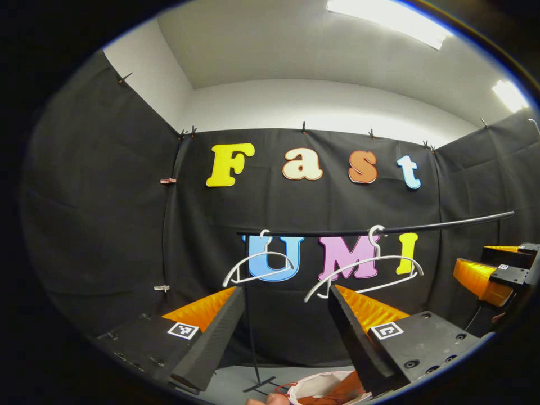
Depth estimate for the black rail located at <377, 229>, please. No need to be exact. 0.40 m
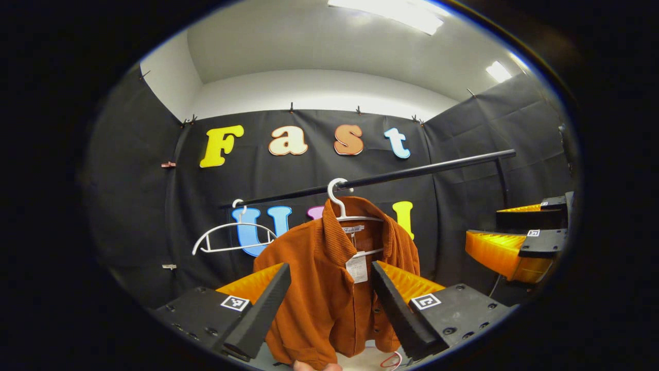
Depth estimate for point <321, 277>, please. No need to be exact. 0.29 m
